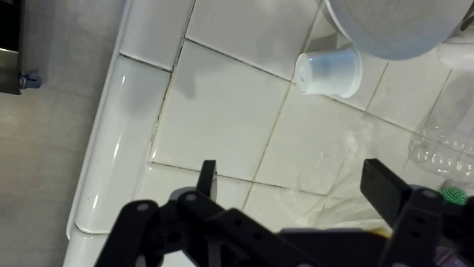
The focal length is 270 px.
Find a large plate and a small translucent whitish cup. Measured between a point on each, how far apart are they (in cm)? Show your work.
Large plate: at (400, 29), depth ≈ 26.6 cm
Small translucent whitish cup: at (329, 72), depth ≈ 23.7 cm
Gap across the image ≈ 9.2 cm
Depth gap = 26.6 - 23.7 = 2.9 cm
Straight-line distance = sqrt(gap across the image^2 + depth gap^2) = sqrt(9.2^2 + 2.9^2) = 9.6 cm
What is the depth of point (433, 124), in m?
0.37
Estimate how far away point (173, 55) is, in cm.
21.9
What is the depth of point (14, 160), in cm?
102.0
